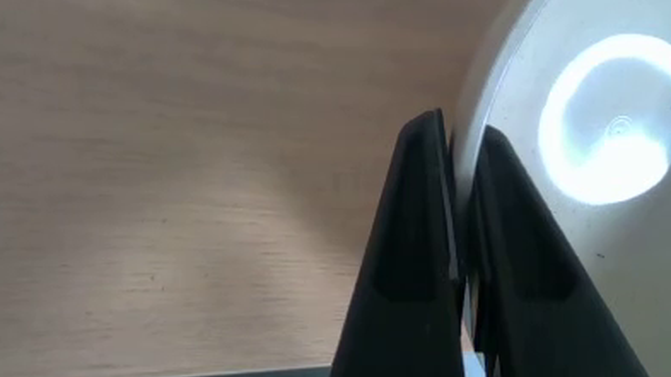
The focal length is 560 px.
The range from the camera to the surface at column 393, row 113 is 6.5 inches.
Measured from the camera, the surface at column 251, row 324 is 5.5 inches away.
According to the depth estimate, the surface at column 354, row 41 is 6.4 inches from the camera.
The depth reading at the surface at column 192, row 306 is 5.3 inches.
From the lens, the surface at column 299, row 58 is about 6.1 inches away.
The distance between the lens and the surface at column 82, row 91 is 5.3 inches.
